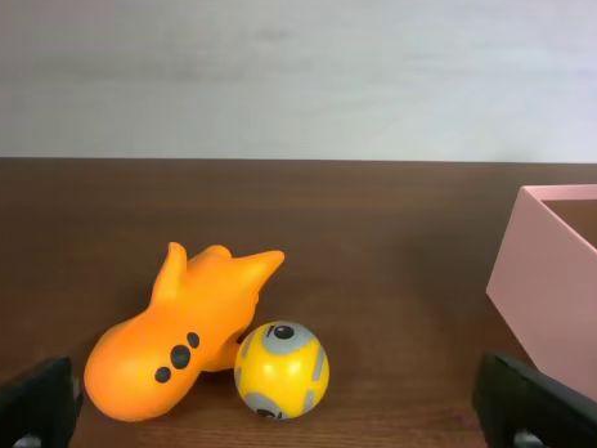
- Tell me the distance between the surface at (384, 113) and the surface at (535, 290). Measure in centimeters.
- about 35.1 cm
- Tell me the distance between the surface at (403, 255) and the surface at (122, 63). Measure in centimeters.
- about 44.0 cm
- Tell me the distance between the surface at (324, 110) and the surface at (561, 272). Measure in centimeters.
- about 38.8 cm
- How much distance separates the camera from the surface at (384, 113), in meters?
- about 0.586 m
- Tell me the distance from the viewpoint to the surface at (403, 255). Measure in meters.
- about 0.417 m
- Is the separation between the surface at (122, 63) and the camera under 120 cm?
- yes
